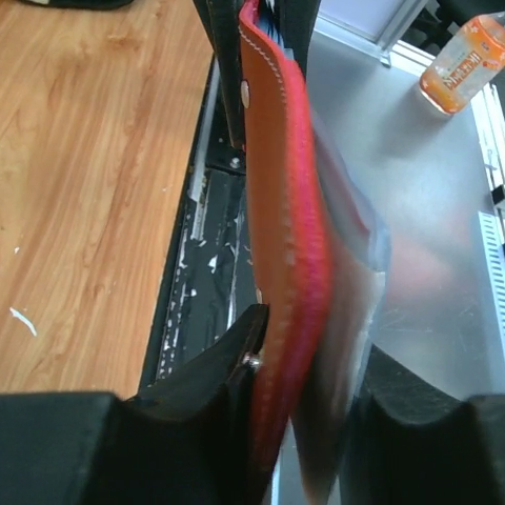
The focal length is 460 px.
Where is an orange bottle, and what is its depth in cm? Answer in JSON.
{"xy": [473, 58], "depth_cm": 73.5}
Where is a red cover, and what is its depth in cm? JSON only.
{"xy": [287, 226], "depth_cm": 9.4}
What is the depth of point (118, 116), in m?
0.539
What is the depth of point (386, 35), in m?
0.822
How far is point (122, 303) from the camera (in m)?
0.449
